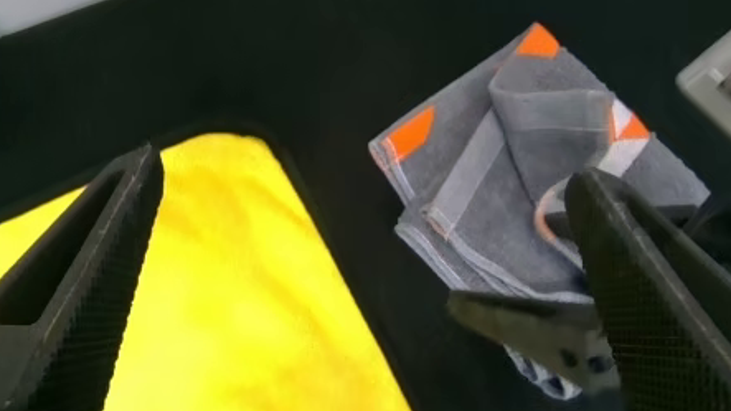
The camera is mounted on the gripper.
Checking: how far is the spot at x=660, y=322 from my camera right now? 3.6 inches
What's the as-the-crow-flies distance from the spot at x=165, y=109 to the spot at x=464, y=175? 7.4 inches
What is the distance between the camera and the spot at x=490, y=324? 8.8 inches
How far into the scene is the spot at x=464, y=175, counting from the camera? 12.7 inches
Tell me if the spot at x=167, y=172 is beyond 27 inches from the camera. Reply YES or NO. NO
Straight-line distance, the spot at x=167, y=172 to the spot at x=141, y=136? 1.2 inches
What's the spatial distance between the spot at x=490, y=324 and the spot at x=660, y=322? 5.3 inches
